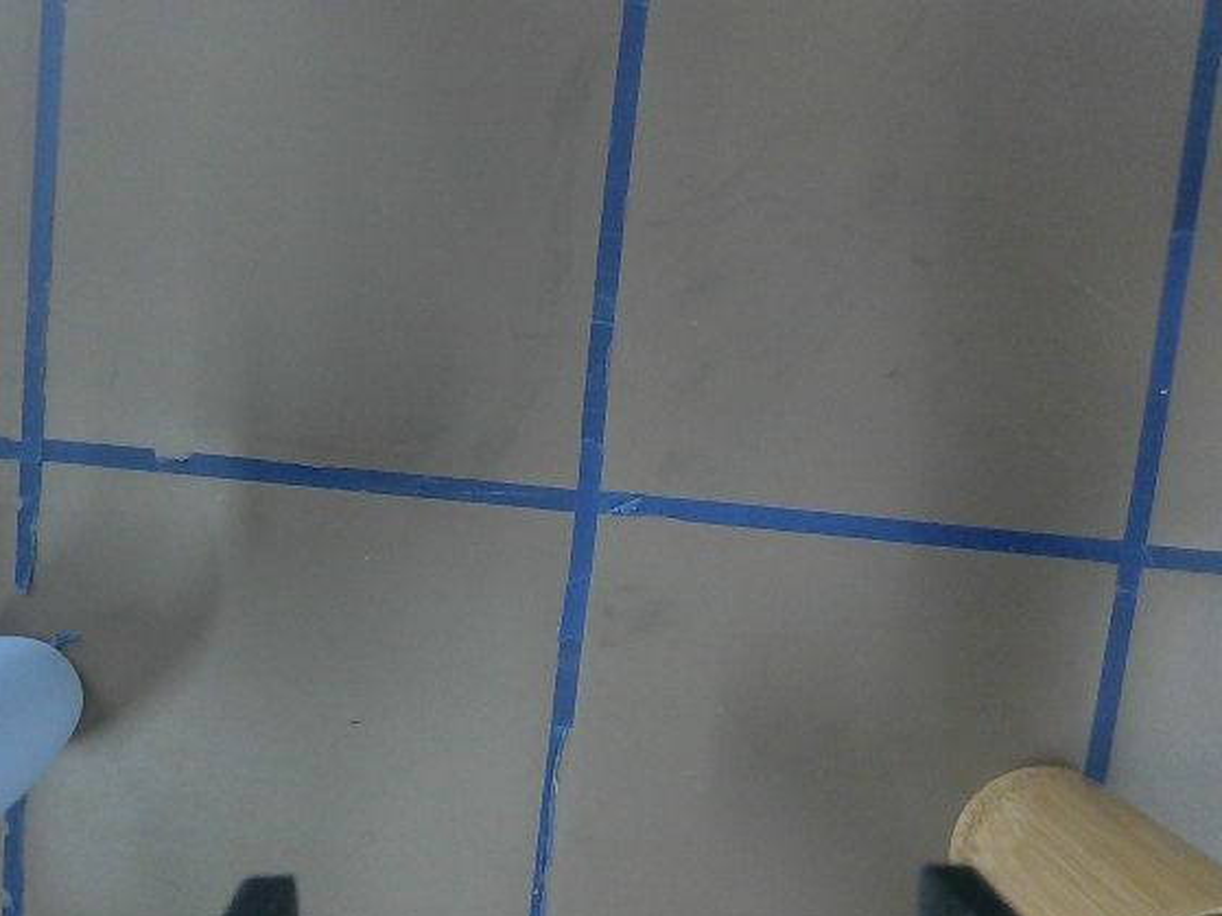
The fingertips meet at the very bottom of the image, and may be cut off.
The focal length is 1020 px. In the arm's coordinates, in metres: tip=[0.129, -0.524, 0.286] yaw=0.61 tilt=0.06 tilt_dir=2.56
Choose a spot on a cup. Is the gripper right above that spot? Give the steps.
Cup: at (5, 694)
Going straight down, the gripper lands at: (572, 621)
Offset right in the picture ≈ -0.220 m
Offset up in the picture ≈ -0.015 m
Picture right, in the arm's axes = (cos(yaw), sin(yaw)) = (cos(0.61), sin(0.61)) = (0.820, 0.573)
Picture up, in the arm's axes = (-sin(yaw), cos(yaw)) = (-0.573, 0.820)
Move = offset right * picture right + offset up * picture up = -0.220 * (0.820, 0.573) + (-0.015) * (-0.573, 0.820) = (-0.172, -0.138) m
New position = tip + move = (0.129, -0.524) + (-0.172, -0.138) = (-0.043, -0.662) m
Length of the move = sqrt((-0.172)^2 + (-0.138)^2) = 0.221 m
Lined up (within 0.02 m)? 0.221 >= 0.02, so no
